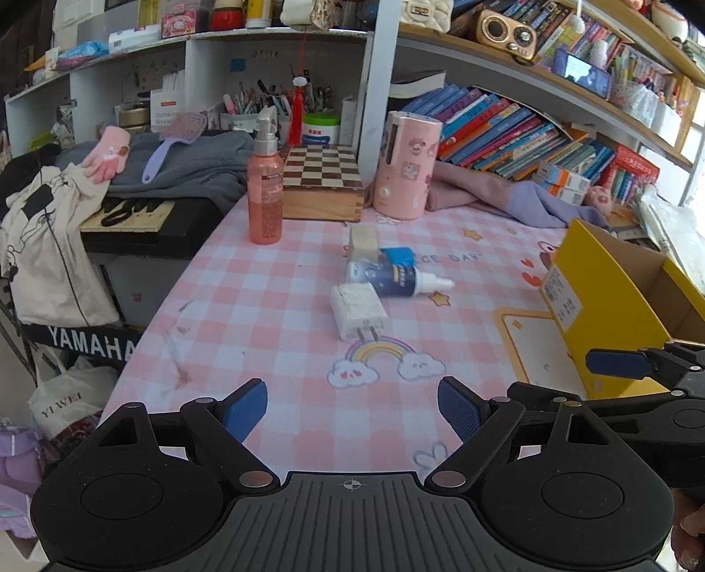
is the spot at pixel (587, 183) nearer to camera compared to the spot at pixel (459, 329)
No
Find the depth of the spot at pixel (575, 163). Report lengths in centimeters. Roughly is fine.
64 cm
Find which of the spot at pixel (574, 234) and the spot at pixel (239, 194) lies farther from the camera.
The spot at pixel (239, 194)
How far does the camera sit from the spot at pixel (567, 405)? Report lengths in centimeters. Roughly is fine.
8 cm
